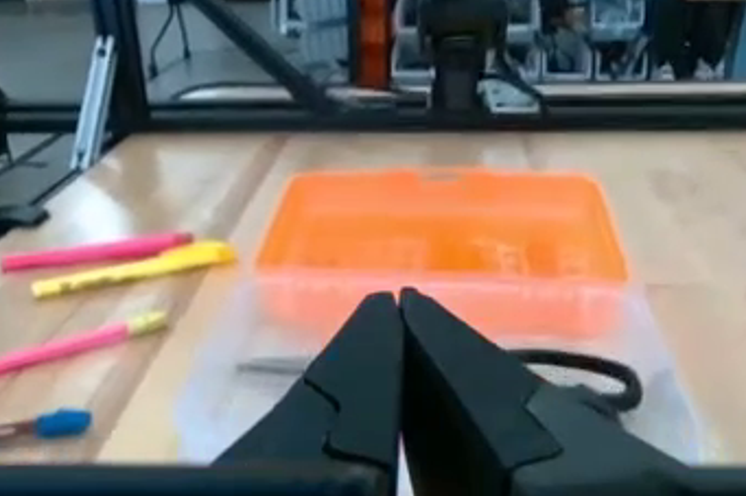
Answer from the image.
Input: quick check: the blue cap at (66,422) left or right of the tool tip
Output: left
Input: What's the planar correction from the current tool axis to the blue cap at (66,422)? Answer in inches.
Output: left 5.4 in; down 6.6 in
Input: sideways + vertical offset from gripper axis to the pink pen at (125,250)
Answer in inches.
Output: left 6.2 in; down 6.4 in
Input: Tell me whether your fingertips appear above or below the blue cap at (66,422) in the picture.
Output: above
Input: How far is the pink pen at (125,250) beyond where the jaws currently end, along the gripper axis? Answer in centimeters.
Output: 37.5 cm
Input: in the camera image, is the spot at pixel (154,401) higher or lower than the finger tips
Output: lower
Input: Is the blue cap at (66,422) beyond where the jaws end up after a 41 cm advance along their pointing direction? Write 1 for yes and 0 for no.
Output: 0
